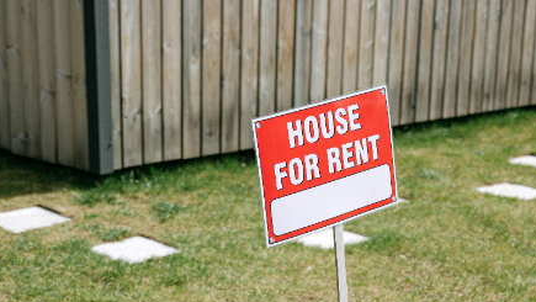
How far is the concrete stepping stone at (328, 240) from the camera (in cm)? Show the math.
Edges: (296, 241), (368, 238)
Physical size ~ 39.1 cm
Size in the image = sqrt((368 - 296)**2 + (241 - 238)**2) = 72 px
Focal length ~ 880 px
Distance from the camera = focal length * physical size / size in the image = 880 * 39.1 / 72 = 477.9 cm
